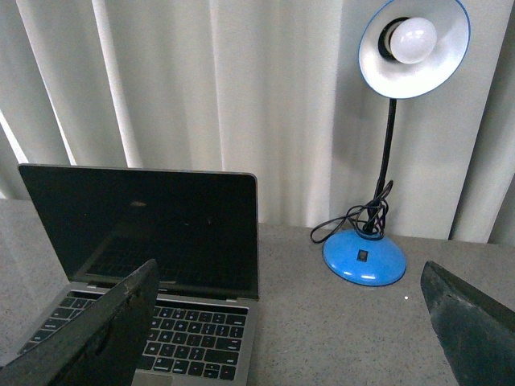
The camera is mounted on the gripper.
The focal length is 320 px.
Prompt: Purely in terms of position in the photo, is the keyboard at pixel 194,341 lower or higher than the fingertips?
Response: The keyboard at pixel 194,341 is lower in the photo.

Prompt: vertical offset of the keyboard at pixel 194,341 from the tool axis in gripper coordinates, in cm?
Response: The gripper's vertical error to the keyboard at pixel 194,341, expressed in its own frame, is 29.4 cm down.

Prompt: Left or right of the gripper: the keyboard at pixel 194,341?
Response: Left.

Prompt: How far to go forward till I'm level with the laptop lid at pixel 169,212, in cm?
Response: It's 25.2 cm.

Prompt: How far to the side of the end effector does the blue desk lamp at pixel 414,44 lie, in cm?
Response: 16.5 cm right to line up with the blue desk lamp at pixel 414,44.

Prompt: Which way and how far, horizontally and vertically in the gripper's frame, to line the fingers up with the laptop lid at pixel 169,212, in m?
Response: To line the gripper up with the laptop lid at pixel 169,212 in its own frame, it should move 0.117 m left and 0.142 m down.

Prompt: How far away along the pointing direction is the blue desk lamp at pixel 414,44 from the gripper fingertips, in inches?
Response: Looks like 12.5 in.

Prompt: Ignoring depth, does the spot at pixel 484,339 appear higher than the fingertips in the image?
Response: No.

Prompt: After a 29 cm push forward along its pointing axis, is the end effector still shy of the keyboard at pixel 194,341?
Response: no

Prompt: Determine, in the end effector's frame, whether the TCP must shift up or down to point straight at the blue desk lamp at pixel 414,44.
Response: In the gripper's own frame, the vertical direction toward the blue desk lamp at pixel 414,44 is up.

